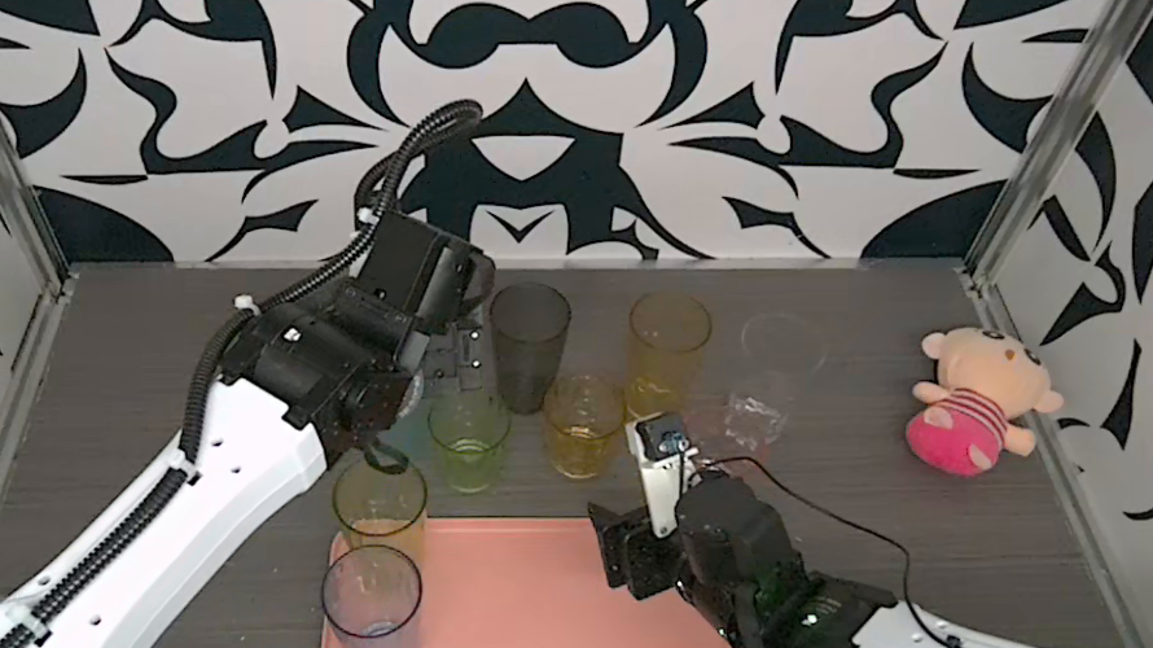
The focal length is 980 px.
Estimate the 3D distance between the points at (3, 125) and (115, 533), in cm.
84.7
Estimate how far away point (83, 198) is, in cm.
122.2
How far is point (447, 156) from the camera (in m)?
1.170
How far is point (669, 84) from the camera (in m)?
1.103
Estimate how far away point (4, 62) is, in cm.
106.2
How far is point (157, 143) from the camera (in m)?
1.143
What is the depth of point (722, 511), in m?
0.660
